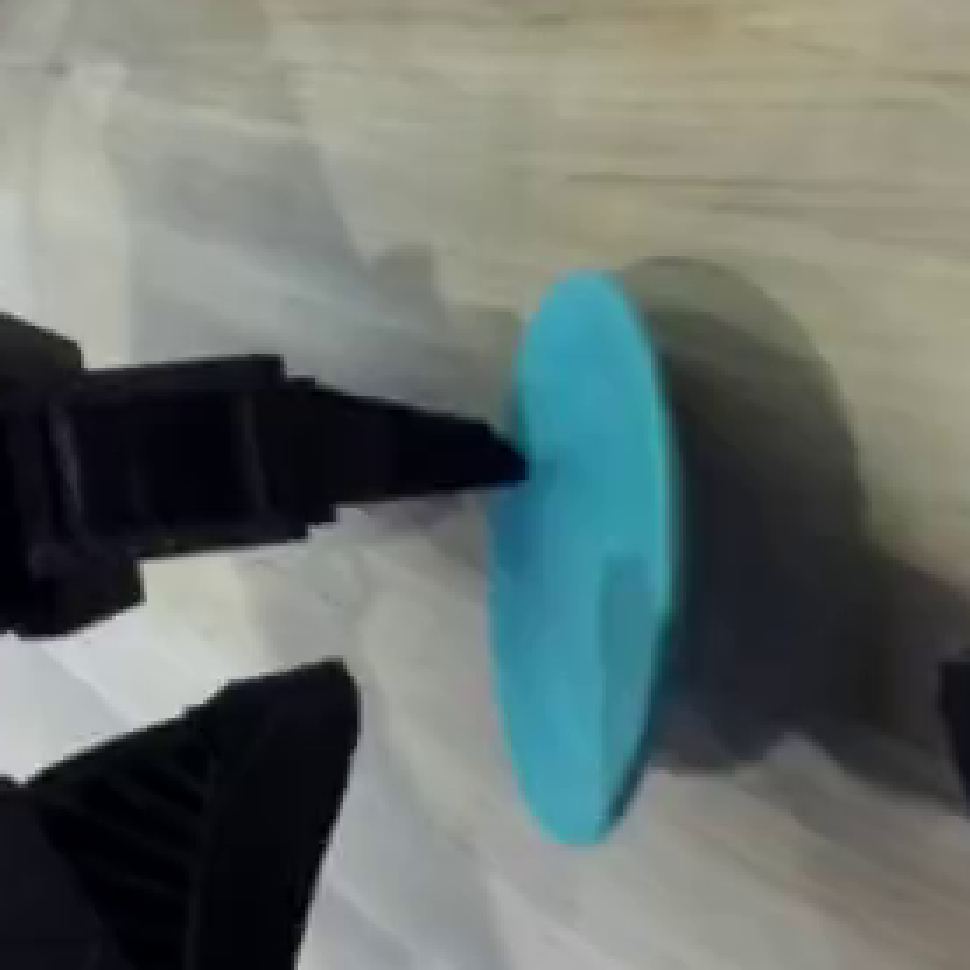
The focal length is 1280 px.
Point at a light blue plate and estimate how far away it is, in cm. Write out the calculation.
Position in the image: (590, 520)
Edges: (586, 274), (586, 842)
Size in pixels = 842 - 274 = 568 px
Real size ≈ 11.2 cm
Distance from the camera = focal length · real size / size in pixels = 1280 · 11.2 / 568 = 25.2 cm
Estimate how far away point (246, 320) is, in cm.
38.1
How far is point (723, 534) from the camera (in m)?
0.270
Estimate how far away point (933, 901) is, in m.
0.250
